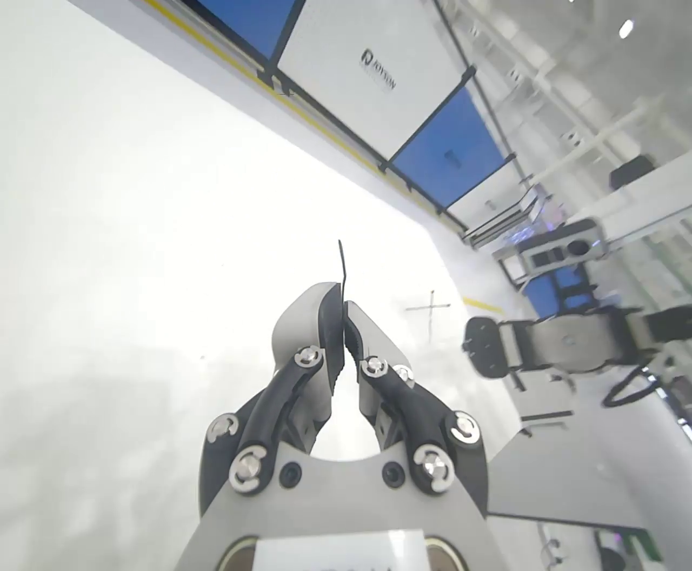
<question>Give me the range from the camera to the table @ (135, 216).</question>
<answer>roughly 20.3 centimetres</answer>
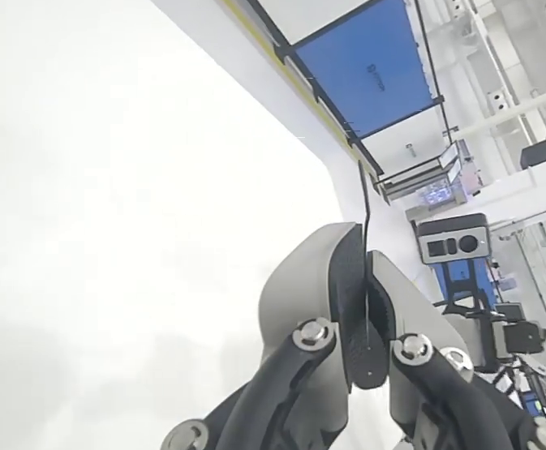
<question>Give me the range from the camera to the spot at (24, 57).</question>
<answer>roughly 30.6 centimetres</answer>
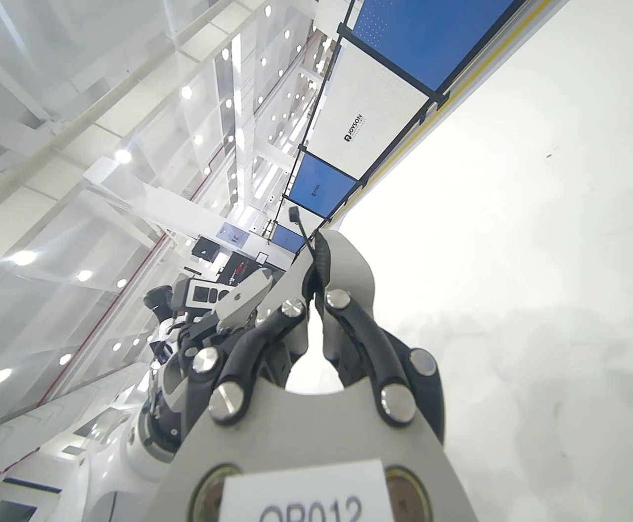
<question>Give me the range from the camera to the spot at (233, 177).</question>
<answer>roughly 621.9 centimetres</answer>
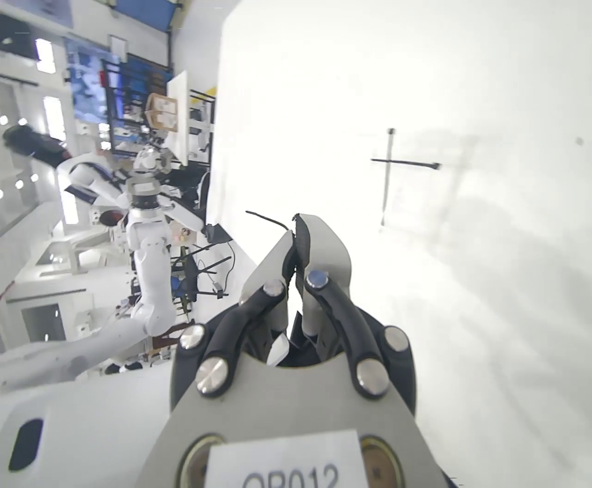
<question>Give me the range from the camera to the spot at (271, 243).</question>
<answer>roughly 42.9 centimetres</answer>
